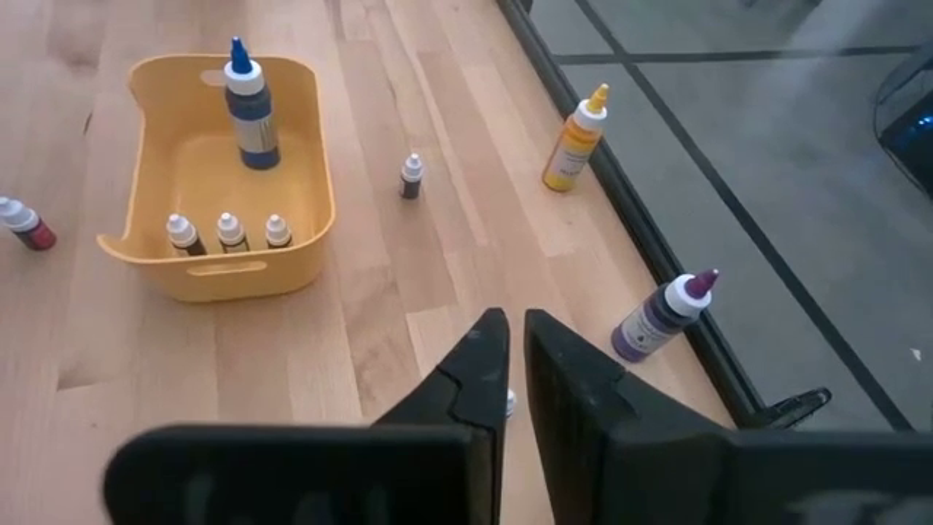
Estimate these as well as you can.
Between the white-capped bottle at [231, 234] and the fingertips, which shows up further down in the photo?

the fingertips

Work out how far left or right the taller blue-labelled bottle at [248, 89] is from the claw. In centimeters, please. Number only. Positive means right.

-17.9

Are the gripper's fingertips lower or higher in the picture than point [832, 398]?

higher

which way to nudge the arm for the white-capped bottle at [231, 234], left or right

left

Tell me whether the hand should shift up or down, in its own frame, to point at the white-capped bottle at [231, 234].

down

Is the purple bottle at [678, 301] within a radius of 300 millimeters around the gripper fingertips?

yes

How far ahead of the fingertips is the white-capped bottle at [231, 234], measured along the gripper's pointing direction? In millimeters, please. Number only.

240

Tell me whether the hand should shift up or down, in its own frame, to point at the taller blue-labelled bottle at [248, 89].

up

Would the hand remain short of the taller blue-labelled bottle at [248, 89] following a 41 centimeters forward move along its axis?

no

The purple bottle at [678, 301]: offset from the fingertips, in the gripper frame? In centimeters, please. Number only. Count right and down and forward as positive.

(13.9, 8.6, 20.3)

